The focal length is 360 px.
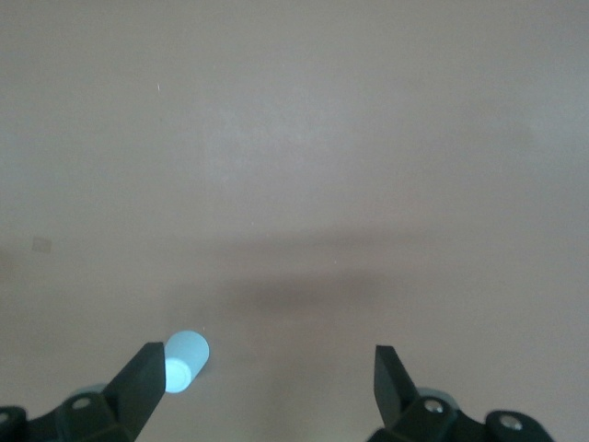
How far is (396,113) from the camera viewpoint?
0.58 m

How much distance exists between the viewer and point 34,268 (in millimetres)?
596

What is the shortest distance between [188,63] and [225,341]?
46.6cm

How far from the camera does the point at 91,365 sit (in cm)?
62.0

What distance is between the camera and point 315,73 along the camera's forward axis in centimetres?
56.8

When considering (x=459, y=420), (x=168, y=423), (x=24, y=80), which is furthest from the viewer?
(x=168, y=423)

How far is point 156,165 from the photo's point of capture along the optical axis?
58.0cm

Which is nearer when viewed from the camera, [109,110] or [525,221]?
[109,110]

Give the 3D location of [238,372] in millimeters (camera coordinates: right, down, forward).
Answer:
(-103, 266, 628)

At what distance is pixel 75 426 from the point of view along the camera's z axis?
0.10 m

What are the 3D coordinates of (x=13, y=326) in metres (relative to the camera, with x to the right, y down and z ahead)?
(-0.488, 0.179, 0.607)

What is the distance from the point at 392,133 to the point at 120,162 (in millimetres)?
448

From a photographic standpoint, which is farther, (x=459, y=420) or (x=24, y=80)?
(x=24, y=80)

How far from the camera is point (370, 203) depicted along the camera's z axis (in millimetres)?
596

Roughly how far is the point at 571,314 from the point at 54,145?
0.93 metres

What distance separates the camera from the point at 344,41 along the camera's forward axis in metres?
0.56

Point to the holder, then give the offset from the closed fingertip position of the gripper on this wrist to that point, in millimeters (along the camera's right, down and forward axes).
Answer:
(185, 361), offset (-158, 151, 374)

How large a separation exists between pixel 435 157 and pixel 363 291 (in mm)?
257
